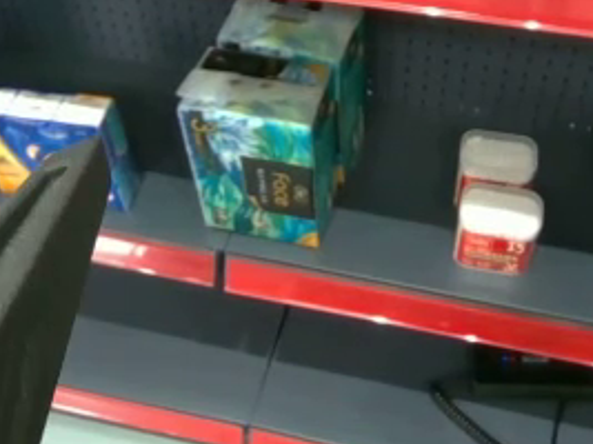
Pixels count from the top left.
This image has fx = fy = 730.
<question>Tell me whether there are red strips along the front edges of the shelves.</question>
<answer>Yes, the shelves have red strips along their front edges.</answer>
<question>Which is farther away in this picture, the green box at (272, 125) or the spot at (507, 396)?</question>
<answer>The spot at (507, 396).</answer>
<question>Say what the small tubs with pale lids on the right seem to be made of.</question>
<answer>They seem to be made of plastic.</answer>
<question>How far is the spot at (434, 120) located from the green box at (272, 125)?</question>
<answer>30.8 cm.</answer>
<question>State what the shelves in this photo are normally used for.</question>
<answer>They are normally used for holding and displaying products.</answer>
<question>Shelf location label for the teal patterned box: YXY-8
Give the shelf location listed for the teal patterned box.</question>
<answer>YXY-8</answer>
